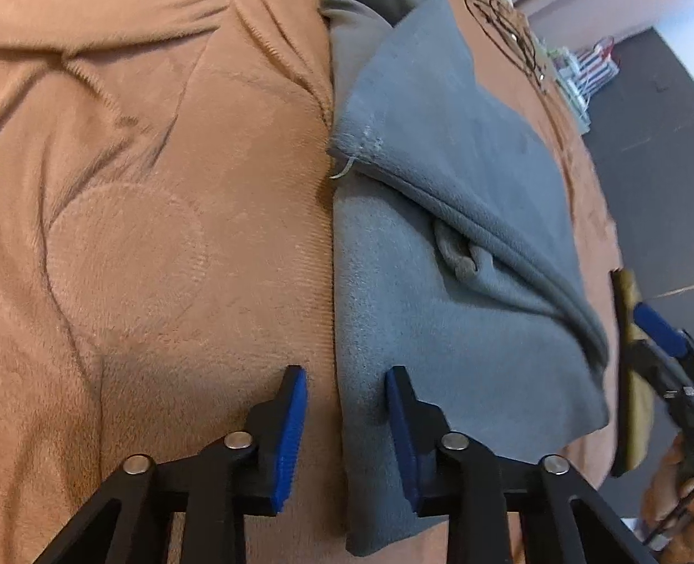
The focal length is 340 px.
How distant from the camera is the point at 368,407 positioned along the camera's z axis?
11.2cm

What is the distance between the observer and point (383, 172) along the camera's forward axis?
116 mm

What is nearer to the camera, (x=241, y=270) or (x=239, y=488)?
(x=239, y=488)

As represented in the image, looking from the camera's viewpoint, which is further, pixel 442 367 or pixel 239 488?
pixel 442 367

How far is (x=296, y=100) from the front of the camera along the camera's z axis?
0.474 feet

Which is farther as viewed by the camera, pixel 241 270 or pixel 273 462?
pixel 241 270

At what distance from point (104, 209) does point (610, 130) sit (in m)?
1.88

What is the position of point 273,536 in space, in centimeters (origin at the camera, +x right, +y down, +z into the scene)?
(-2.5, 8.7, 9.2)

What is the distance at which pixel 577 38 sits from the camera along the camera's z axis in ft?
3.39

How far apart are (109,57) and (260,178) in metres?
0.09

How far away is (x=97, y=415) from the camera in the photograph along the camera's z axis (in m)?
0.07

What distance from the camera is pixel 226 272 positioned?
10.8 cm

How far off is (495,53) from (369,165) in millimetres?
496

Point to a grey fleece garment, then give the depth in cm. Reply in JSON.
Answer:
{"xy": [452, 257], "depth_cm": 14.1}

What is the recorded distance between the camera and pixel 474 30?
0.39 meters

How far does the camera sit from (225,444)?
0.07 meters

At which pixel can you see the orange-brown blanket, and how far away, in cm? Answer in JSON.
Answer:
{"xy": [130, 179], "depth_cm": 9.3}

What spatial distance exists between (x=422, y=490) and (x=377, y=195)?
0.339 feet

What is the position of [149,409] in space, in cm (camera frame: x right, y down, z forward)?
(-5.8, 3.7, 8.3)
